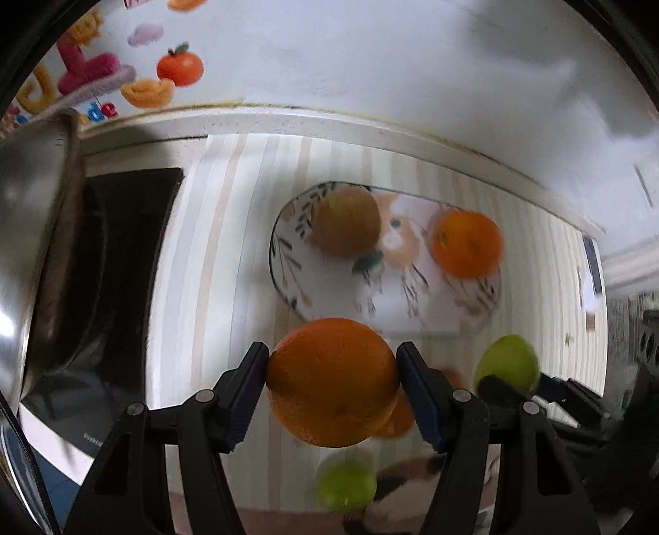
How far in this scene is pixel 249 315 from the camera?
9.32 inches

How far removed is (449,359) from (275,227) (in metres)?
0.242

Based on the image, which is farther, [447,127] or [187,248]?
[447,127]

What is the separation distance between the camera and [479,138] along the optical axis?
26.5cm

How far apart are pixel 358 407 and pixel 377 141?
0.314 meters

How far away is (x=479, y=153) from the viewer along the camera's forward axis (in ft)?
0.964

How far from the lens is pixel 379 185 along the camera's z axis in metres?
0.295

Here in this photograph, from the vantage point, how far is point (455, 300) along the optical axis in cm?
27.0

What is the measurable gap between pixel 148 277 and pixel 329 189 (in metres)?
0.219

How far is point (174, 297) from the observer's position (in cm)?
22.6

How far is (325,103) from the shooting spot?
0.815ft

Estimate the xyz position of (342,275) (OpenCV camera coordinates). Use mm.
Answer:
(12, -3, 253)

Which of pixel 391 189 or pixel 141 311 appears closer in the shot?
pixel 141 311

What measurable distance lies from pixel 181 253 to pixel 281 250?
0.376ft

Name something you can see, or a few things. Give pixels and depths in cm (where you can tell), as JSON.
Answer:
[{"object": "orange", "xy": [466, 244], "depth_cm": 21.8}, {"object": "steel wok", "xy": [29, 231]}, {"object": "brown fruit", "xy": [345, 222], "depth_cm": 21.0}, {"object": "black cooktop", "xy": [115, 255], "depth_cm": 21.5}, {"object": "patterned plate", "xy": [330, 296], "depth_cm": 24.5}]

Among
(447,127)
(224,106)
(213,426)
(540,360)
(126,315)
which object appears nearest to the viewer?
(213,426)

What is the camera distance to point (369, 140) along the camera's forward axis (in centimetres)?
29.5

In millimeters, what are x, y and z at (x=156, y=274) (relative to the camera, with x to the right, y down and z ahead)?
(-190, -5, 227)
